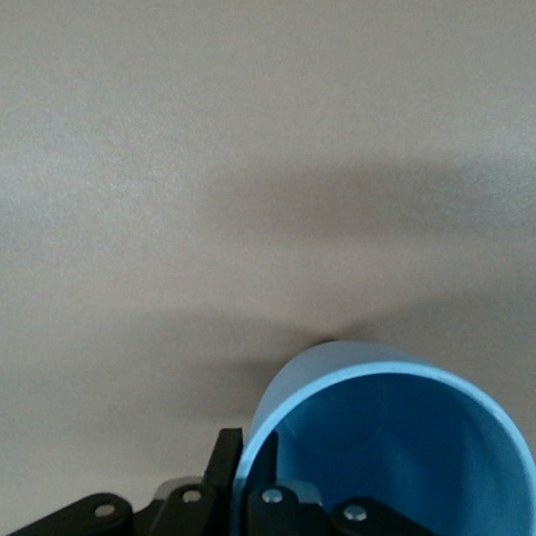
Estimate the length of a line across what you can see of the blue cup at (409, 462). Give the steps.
Actual span: about 7.9 cm
Edges: (242, 458), (534, 465)
Span in the image = sqrt((534 - 242)^2 + (465 - 458)^2) = 292 px
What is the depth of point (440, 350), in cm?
21.9
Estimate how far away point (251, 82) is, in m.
0.20
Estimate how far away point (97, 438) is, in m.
0.22
